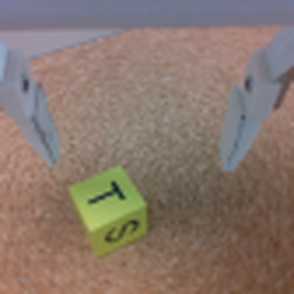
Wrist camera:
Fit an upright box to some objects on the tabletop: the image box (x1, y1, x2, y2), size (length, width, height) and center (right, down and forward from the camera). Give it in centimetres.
- yellow letter cube: [70, 168, 147, 256], [3.6, 3.4, 3.5], [-2.3, 4.1, 22.6] cm

